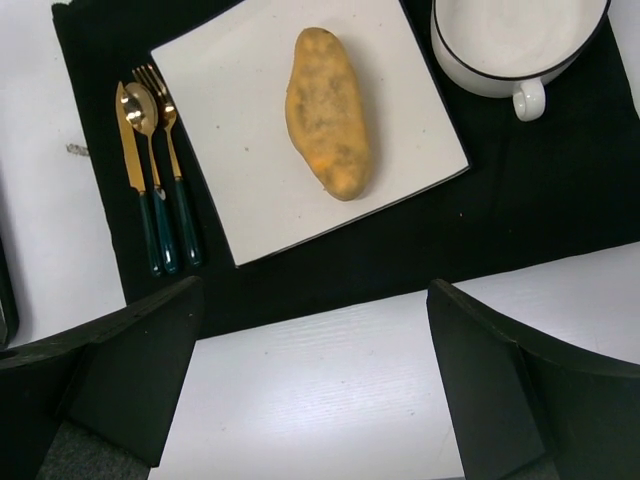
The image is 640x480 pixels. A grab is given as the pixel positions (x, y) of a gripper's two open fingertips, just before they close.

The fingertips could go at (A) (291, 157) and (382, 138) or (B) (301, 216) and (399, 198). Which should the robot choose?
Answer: A

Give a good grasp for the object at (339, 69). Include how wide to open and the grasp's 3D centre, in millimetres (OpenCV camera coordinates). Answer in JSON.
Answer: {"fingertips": [[281, 132], [380, 105]], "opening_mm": 83, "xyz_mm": [0, -94, 315]}

